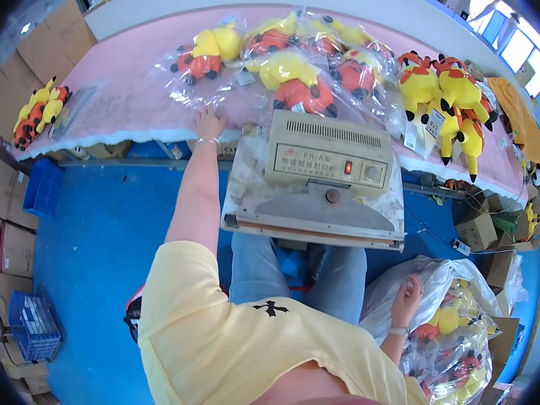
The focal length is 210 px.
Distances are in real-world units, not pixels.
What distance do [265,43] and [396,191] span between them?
63.3 centimetres

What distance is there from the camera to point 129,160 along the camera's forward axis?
1.263m

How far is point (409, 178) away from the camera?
3.962 ft

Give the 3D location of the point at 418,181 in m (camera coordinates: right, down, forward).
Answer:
(1.116, -0.153, 1.263)

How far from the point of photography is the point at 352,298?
0.557 meters

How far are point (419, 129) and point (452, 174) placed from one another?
27.4 cm

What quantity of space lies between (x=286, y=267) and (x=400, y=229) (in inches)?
28.48

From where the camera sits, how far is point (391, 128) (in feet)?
1.777

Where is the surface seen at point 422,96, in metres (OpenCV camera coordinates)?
(0.513, -0.356, 0.488)

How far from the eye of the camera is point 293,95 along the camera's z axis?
500 mm

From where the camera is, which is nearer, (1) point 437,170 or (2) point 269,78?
(2) point 269,78

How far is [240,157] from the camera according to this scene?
531mm

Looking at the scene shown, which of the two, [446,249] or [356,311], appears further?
[446,249]

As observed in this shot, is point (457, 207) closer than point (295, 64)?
No

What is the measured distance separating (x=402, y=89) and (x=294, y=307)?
0.732 meters

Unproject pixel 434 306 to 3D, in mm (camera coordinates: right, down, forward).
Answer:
(669, 427, 559)

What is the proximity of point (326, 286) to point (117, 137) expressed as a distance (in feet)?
3.098

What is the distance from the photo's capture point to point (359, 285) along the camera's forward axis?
0.590 m

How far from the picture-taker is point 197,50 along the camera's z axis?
0.526m

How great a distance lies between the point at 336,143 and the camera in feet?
1.445

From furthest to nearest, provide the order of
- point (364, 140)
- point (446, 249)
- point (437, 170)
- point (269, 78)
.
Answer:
point (446, 249)
point (437, 170)
point (269, 78)
point (364, 140)

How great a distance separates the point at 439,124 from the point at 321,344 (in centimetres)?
63.7

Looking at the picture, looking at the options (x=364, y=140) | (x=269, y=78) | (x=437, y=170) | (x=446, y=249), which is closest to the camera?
(x=364, y=140)
